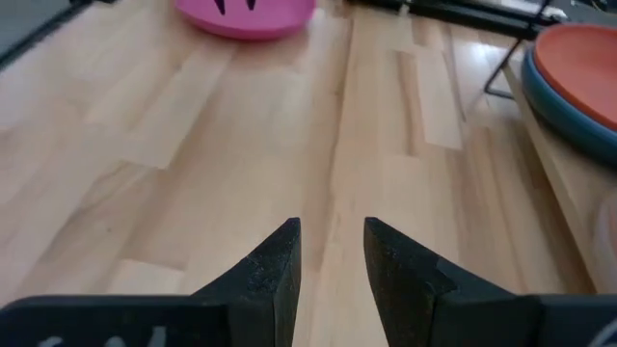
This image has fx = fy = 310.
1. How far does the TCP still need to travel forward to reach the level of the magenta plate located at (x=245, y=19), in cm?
37 cm.
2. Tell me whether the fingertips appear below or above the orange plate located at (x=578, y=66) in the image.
Below.
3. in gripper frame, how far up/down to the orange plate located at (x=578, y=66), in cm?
Up: 5 cm.
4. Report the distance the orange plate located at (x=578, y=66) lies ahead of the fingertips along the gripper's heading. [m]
0.23 m.
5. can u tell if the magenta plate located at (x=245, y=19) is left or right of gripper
Left.
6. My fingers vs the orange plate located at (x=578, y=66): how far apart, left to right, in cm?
Right: 26 cm.
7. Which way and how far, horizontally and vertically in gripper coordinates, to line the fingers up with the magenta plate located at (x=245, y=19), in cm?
Left: 10 cm and up: 10 cm.
